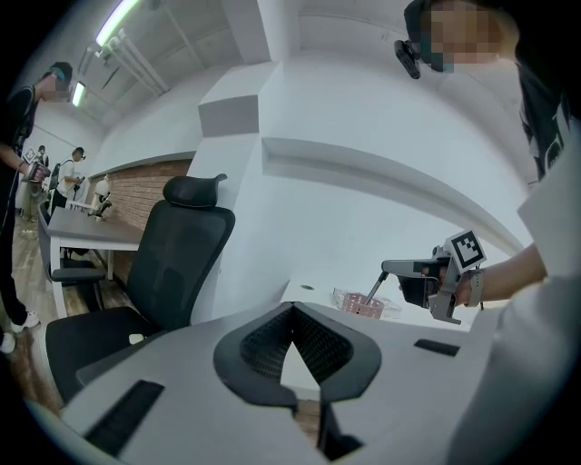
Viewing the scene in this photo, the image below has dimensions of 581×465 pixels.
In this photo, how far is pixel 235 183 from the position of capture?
612mm

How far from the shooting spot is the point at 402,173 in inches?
25.07

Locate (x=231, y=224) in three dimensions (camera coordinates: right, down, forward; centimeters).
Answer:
(-21.3, -2.8, 46.1)

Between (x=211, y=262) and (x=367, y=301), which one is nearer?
(x=367, y=301)

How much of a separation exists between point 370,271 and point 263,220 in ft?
2.210

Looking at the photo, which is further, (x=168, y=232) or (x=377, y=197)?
(x=377, y=197)

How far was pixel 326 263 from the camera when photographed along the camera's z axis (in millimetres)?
719

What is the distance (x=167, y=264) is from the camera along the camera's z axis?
1.351 ft

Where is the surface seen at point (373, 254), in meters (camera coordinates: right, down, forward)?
(0.461, 0.124, 0.697)

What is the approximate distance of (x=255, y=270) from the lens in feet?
2.468

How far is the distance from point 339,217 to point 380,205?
0.272 m

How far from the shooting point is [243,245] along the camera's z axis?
74.4cm

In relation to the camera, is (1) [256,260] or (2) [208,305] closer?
(2) [208,305]

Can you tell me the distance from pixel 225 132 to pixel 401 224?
118.6 centimetres

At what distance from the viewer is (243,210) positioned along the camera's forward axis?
677 millimetres

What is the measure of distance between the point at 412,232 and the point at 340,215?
481mm

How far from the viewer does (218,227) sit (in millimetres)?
458
